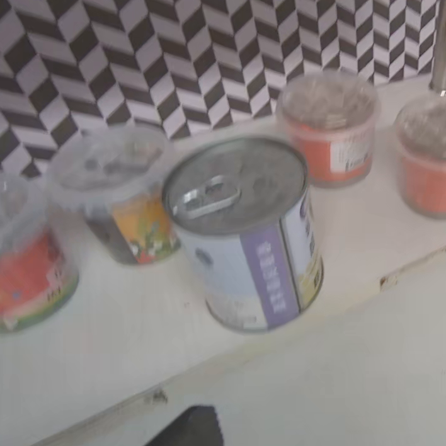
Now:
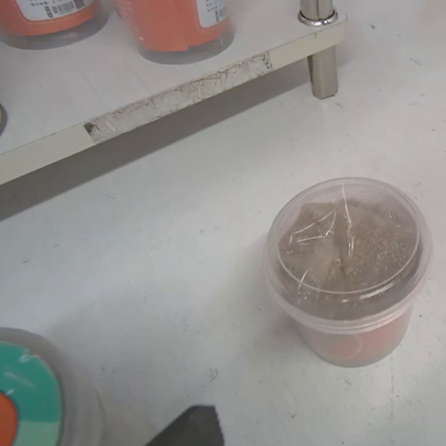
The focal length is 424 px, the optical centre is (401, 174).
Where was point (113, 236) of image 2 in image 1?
[373, 365]
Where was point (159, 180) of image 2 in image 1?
[400, 311]
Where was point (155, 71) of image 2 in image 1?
[421, 226]
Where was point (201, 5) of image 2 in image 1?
out of view
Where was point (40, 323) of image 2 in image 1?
[332, 445]
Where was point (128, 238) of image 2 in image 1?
[385, 370]
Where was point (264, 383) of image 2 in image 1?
out of view
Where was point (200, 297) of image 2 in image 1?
out of view
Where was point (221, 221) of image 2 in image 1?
out of view
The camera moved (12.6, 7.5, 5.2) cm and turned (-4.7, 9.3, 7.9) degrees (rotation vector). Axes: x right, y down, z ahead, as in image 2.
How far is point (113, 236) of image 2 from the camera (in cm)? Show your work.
In image 1: (373, 365)
Lens distortion: small, but non-square pixels can throw off triangulation
Estimated depth ≈ 26.5 cm
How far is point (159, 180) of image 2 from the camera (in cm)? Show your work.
In image 1: (400, 311)
Lens distortion: small, but non-square pixels can throw off triangulation
Estimated depth ≈ 29.7 cm
